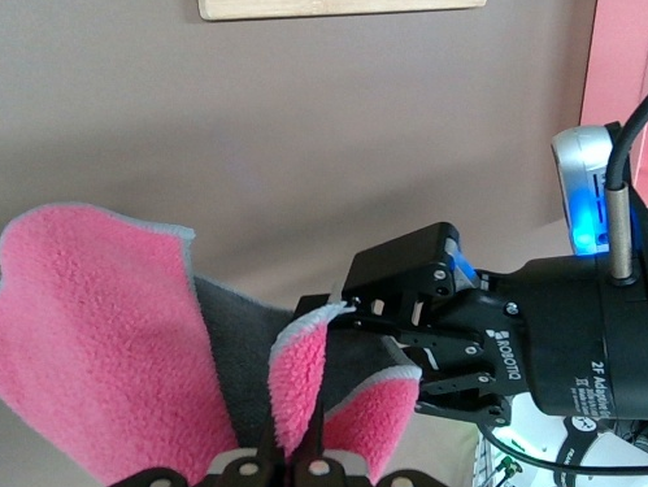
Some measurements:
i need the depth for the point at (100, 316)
20 cm

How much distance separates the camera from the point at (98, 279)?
21 cm

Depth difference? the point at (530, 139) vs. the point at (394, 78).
17 cm

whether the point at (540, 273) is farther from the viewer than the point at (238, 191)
Nope

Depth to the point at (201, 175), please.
46 cm

